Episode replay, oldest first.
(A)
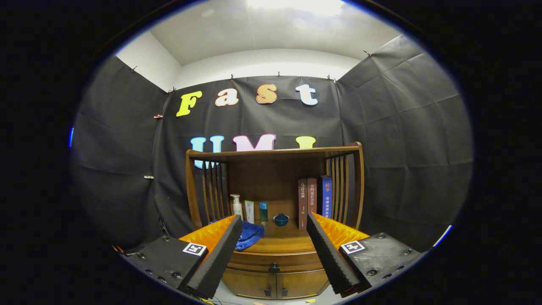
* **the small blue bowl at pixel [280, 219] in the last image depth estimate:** 22.6 in.
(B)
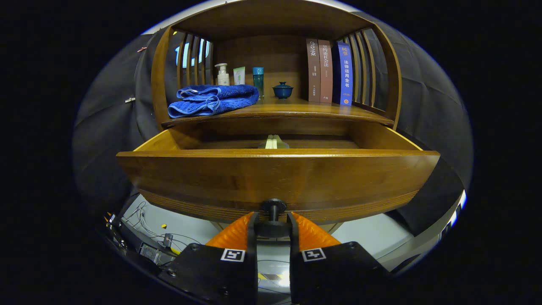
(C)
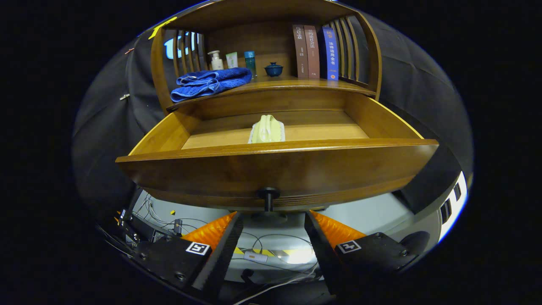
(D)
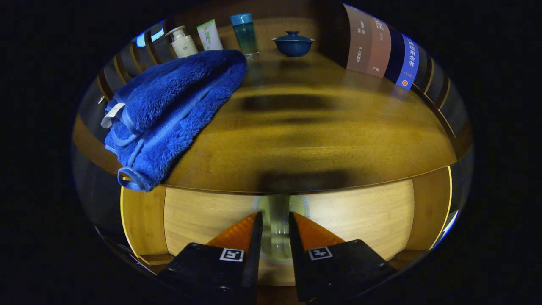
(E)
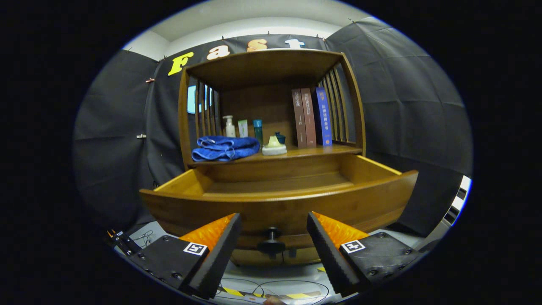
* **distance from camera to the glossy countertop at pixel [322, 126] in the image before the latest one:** 3.8 in.
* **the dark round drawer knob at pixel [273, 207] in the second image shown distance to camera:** 5.2 in.
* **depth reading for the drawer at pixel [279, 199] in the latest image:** 5.5 in.
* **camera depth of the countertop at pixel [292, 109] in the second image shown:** 9.7 in.
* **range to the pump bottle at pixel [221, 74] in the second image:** 14.9 in.
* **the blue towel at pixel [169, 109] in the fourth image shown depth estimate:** 3.1 in.
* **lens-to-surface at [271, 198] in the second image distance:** 5.5 in.
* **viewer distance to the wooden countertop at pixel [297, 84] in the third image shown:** 9.7 in.
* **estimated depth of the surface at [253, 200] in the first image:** 27.9 in.
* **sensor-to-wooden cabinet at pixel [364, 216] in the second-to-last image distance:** 6.2 in.
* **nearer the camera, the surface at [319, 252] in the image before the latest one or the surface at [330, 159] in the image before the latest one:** The surface at [319, 252] in the image before the latest one.
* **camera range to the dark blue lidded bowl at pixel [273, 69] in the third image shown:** 15.0 in.
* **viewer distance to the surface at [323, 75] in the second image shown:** 12.5 in.
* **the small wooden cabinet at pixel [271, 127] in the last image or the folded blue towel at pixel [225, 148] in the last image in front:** The folded blue towel.
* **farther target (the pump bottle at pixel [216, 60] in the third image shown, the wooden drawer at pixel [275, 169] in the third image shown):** The pump bottle.
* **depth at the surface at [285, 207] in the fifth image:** 5.6 in.
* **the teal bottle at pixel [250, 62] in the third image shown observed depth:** 15.1 in.
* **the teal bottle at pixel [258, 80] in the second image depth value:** 15.8 in.
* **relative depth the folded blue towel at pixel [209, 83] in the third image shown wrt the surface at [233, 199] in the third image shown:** 3.6 in.
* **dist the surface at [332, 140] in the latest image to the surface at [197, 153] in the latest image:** 20.2 in.
